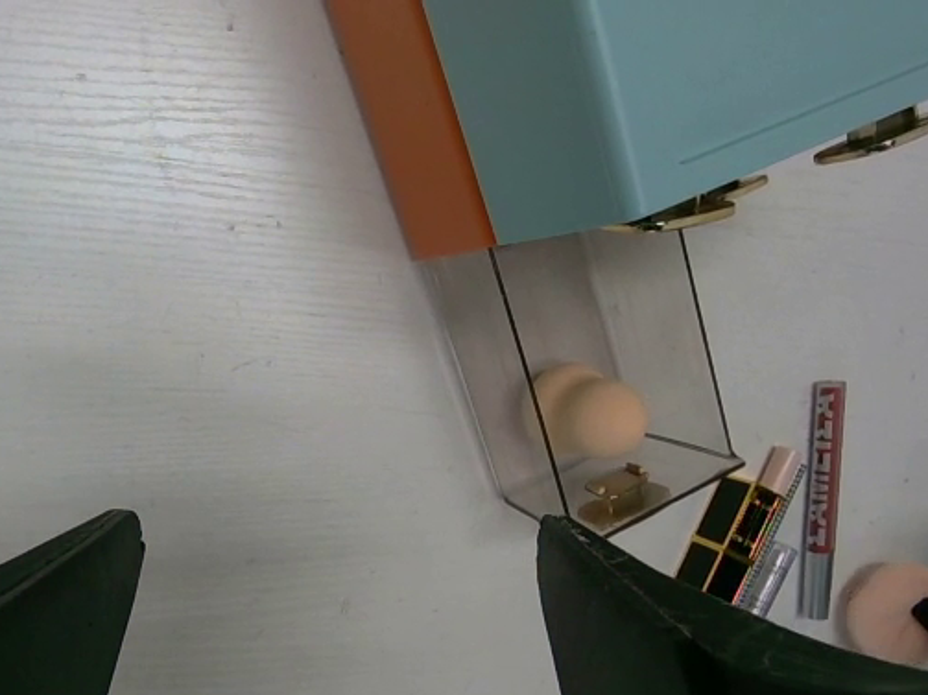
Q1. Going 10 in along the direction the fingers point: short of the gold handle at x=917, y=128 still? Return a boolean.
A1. False

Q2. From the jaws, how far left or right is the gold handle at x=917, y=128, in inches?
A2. right by 6.7

